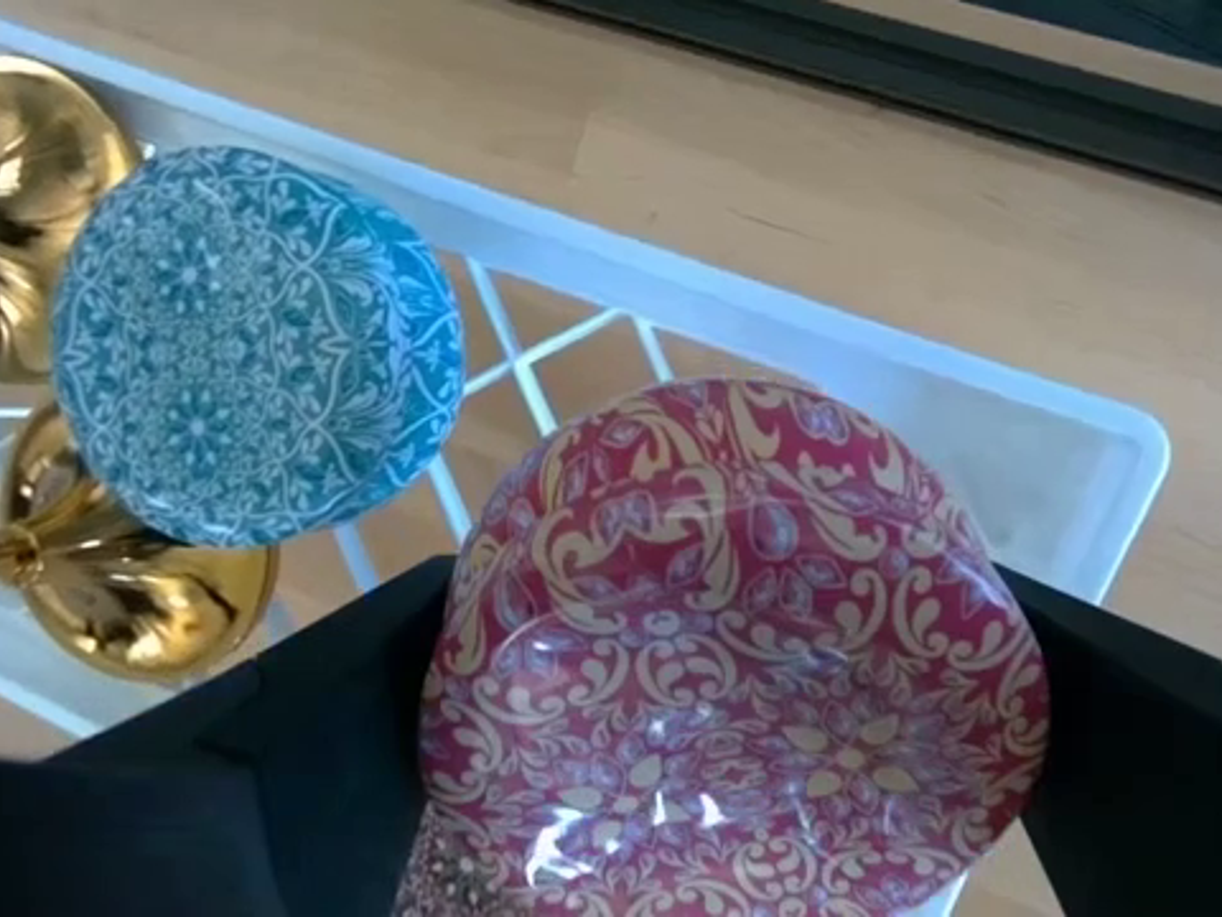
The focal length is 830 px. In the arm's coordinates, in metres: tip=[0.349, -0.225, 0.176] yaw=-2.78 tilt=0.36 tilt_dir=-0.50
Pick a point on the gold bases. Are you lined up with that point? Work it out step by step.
Gold bases: at (113, 599)
Going straight down, the gripper lands at: (721, 598)
Error right in the picture ~ -0.125 m
Error up in the picture ~ -0.015 m
Picture right, in the arm's axes = (cos(yaw), sin(yaw)) = (cos(-2.78), sin(-2.78)) = (-0.935, -0.354)
Picture up, in the arm's axes = (-sin(yaw), cos(yaw)) = (0.354, -0.935)
Move = error right * picture right + error up * picture up = -0.125 * (-0.935, -0.354) + (-0.015) * (0.354, -0.935) = (0.112, 0.058) m
New position = tip + move = (0.349, -0.225) + (0.112, 0.058) = (0.461, -0.167) m
Length of the move = sqrt(0.112**2 + 0.058**2) = 0.126 m
Lined up (within 0.02 m)? 0.126 >= 0.02, so no
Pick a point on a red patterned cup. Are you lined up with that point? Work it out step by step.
Red patterned cup: at (734, 666)
Going straight down, the gripper lands at: (721, 598)
Error right in the picture ~ 0.005 m
Error up in the picture ~ -0.001 m
Picture right, in the arm's axes = (cos(yaw), sin(yaw)) = (cos(-2.78), sin(-2.78)) = (-0.935, -0.354)
Picture up, in the arm's axes = (-sin(yaw), cos(yaw)) = (0.354, -0.935)
Move = error right * picture right + error up * picture up = 0.005 * (-0.935, -0.354) + (-0.001) * (0.354, -0.935) = (-0.005, -0.001) m
New position = tip + move = (0.349, -0.225) + (-0.005, -0.001) = (0.344, -0.226) m
Length of the move = sqrt((-0.005)**2 + (-0.001)**2) = 0.005 m
Lined up (within 0.02 m)? 0.005 < 0.02, so yes
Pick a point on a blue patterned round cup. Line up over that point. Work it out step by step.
Blue patterned round cup: at (250, 345)
Going straight down, the gripper lands at: (721, 598)
Error right in the picture ~ -0.070 m
Error up in the picture ~ 0.034 m
Picture right, in the arm's axes = (cos(yaw), sin(yaw)) = (cos(-2.78), sin(-2.78)) = (-0.935, -0.354)
Picture up, in the arm's axes = (-sin(yaw), cos(yaw)) = (0.354, -0.935)
Move = error right * picture right + error up * picture up = -0.070 * (-0.935, -0.354) + 0.034 * (0.354, -0.935) = (0.077, -0.007) m
New position = tip + move = (0.349, -0.225) + (0.077, -0.007) = (0.426, -0.232) m
Length of the move = sqrt(0.077**2 + (-0.007)**2) = 0.077 m
Lined up before moving (within 0.02 m)? 0.077 >= 0.02, so no
